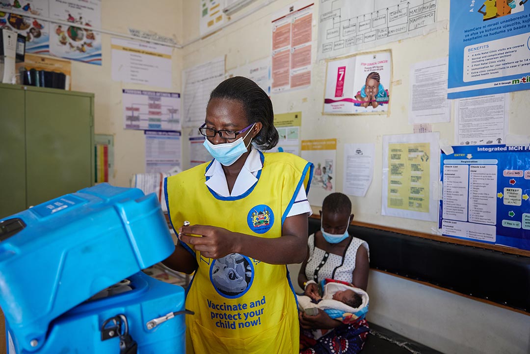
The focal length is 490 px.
How far away does the white collared shirt at (x=249, y=182) sit from the point where this was shot?

134 centimeters

I need to know if the blue face mask at (x=227, y=150) is closer than 300 centimeters to the camera. Write 1 for yes and 0 for no.

1

Compute the depth of the poster with baby photo at (x=358, y=84) in camera coordinates.

219 centimeters

